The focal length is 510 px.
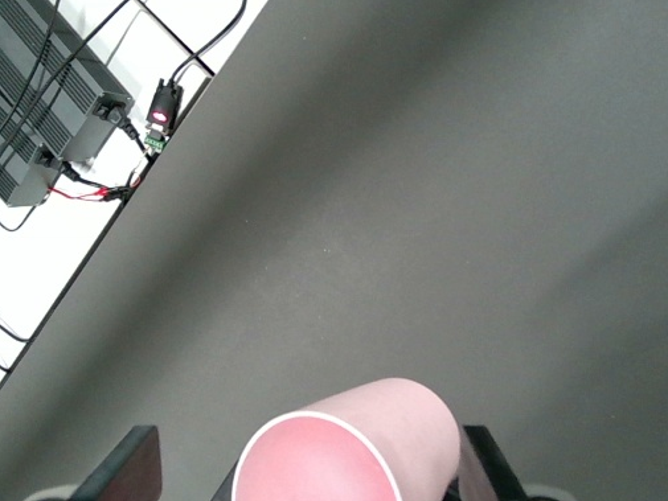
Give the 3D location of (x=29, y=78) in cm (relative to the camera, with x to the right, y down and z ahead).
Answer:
(-37.4, -21.2, 63.0)

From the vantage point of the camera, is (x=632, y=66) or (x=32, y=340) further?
(x=32, y=340)

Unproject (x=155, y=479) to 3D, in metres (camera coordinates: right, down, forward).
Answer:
(-0.052, 0.066, 0.146)

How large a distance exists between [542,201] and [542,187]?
0.014 m

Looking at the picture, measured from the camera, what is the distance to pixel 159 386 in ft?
2.251

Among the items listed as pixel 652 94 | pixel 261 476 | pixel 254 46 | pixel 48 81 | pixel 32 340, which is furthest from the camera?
pixel 32 340

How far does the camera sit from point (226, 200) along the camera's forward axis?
0.616m

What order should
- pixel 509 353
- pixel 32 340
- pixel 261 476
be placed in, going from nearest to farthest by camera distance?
1. pixel 261 476
2. pixel 509 353
3. pixel 32 340

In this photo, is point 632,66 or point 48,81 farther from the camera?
point 48,81

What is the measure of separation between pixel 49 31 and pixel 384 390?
2.073 ft

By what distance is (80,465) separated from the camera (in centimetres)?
75.2

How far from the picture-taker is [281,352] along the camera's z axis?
619mm

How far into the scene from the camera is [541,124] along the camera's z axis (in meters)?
0.496

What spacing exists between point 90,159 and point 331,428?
0.611m

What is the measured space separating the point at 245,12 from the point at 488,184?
0.336m

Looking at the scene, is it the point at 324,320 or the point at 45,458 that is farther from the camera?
the point at 45,458

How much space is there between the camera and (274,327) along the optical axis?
24.30 inches

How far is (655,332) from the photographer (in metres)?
0.485

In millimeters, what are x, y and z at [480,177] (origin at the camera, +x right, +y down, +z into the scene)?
(149, -74, 520)

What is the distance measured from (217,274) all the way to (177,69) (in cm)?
25.4

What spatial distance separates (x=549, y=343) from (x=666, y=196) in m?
0.175

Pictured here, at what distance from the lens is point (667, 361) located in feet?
1.591

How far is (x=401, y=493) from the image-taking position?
0.164m
